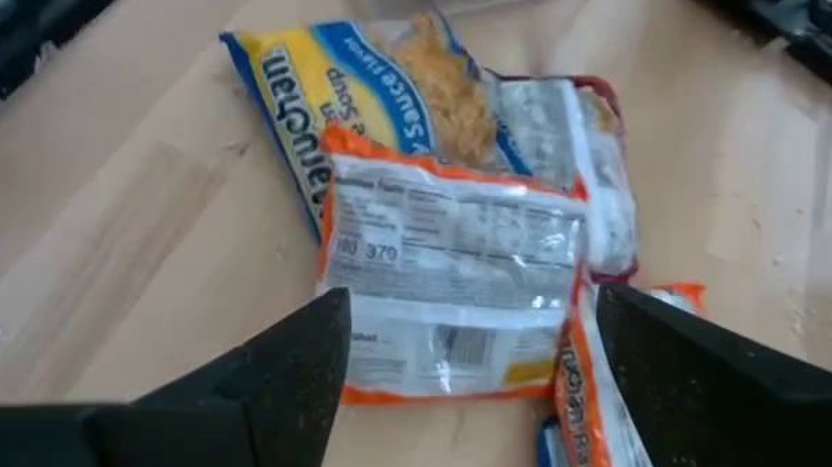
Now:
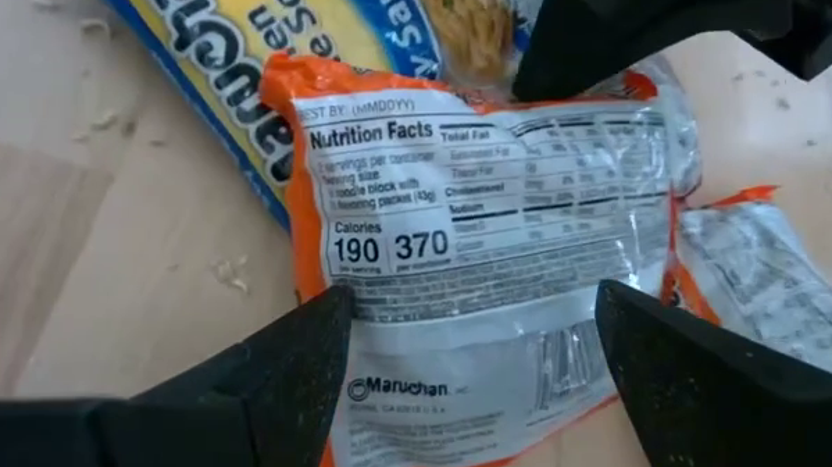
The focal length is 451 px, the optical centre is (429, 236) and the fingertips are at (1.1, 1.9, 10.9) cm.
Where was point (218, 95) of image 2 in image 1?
[293, 148]
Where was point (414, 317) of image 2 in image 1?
[366, 293]
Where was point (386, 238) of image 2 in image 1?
[362, 243]
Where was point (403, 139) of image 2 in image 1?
[385, 192]
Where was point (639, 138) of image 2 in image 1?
[551, 225]
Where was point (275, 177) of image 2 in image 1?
[313, 201]
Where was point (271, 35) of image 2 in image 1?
[330, 119]
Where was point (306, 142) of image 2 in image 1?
[333, 182]
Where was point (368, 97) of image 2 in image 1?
[373, 164]
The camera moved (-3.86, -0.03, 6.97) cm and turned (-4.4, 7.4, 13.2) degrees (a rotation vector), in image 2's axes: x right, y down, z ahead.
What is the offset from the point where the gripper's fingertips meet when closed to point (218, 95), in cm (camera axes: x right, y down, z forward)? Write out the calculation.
Same point in image 1: (293, 148)
Lens distortion: small
Corrected for the turn = (293, 148) rotated by (4.4, -7.4, -13.2) degrees = (202, 149)
Parallax in y = 149 − 95 = 54 px
Pixels from centre = 149 − 236 = -87 px
Depth = (focal length × move down − pixels from centre × move ahead) ÷ parallax = (451 × (-0.03) − (-87) × 6.97) ÷ 54 = (-13.53 − (-606.39)) ÷ 54 = 592.86 ÷ 54 = 11.0 cm
Right of the camera = (x − centre x) × depth ÷ focal length = (218 − 429) × 11.0 ÷ 451 = -5.1 cm
Down from the camera = (y − centre y) × depth ÷ focal length = (95 − 236) × 11.0 ÷ 451 = -3.4 cm
Offset = (right, down, depth) − fingertips = (-5.1, -3.4, 11.0) − (1.1, 1.9, 10.9) = (-6.2, -5.3, 0.1) cm
Between the fingers? no
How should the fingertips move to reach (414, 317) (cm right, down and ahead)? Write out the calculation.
Same point in image 1: (366, 293)
Lens distortion: small
Corrected for the turn = (366, 293) rotated by (4.4, -7.4, -13.2) degrees = (318, 279)
Parallax in x = 318 − 414 = -96 px
Pixels from centre = 318 − 429 = -111 px
Depth = (focal length × move right − pixels from centre × move ahead) ÷ parallax = (451 × (-3.86) − (-111) × 6.97) ÷ (-96) = (-1740.86 − (-773.67)) ÷ (-96) = -967.19 ÷ (-96) = 10.1 cm
Right of the camera = (x − centre x) × depth ÷ focal length = (414 − 429) × 10.1 ÷ 451 = -0.3 cm
Down from the camera = (y − centre y) × depth ÷ focal length = (317 − 236) × 10.1 ÷ 451 = 1.8 cm
Offset = (right, down, depth) − fingertips = (-0.3, 1.8, 10.1) − (1.1, 1.9, 10.9) = (-1.4, -0.1, -0.8) cm
Between the fingers? yes
